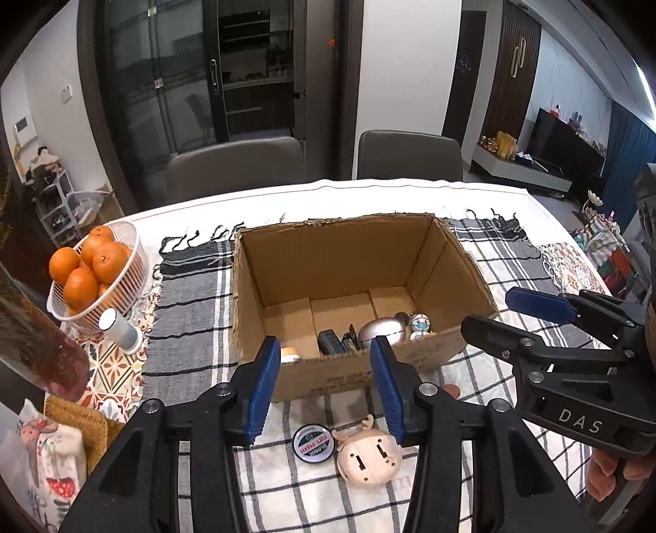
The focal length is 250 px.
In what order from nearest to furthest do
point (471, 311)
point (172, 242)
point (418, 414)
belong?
point (418, 414)
point (471, 311)
point (172, 242)

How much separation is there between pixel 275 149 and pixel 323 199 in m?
0.182

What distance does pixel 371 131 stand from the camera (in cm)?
62.2

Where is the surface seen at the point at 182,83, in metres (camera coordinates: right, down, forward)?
(-0.779, -1.062, 0.894)

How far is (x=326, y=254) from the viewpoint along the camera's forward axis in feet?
0.983

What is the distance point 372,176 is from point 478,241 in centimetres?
34.4

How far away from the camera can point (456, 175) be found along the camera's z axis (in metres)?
0.701

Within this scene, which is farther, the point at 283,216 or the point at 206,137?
the point at 206,137

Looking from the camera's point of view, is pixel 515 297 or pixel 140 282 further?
pixel 140 282

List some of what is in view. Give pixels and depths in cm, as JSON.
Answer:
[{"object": "small masked figurine", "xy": [420, 324], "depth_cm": 32.0}, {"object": "white cylinder", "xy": [119, 328], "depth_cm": 27.2}, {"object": "counter", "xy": [369, 193], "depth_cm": 58.4}]

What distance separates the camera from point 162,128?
1.061 m

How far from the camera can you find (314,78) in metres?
1.156

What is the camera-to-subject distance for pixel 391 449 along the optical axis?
8.58 inches

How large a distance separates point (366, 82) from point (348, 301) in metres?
1.285

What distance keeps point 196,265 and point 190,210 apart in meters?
0.208

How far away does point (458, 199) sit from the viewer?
59.9cm

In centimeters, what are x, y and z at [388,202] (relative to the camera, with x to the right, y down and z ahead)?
(14.8, -18.0, 56.3)

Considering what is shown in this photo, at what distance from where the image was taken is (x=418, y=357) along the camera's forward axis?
8.59 inches
